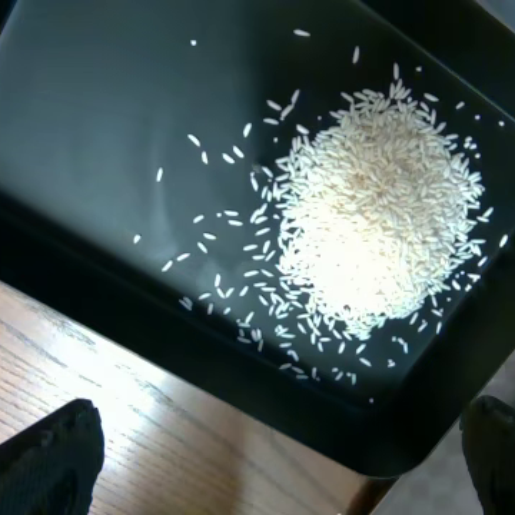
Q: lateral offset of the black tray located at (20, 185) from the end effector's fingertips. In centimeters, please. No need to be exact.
Laterally, the black tray located at (20, 185) lies away from the gripper tips by 12 centimeters left.
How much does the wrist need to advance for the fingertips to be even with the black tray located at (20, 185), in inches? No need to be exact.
The fingertips would draw even with the black tray located at (20, 185) after a forward move of 5 inches.
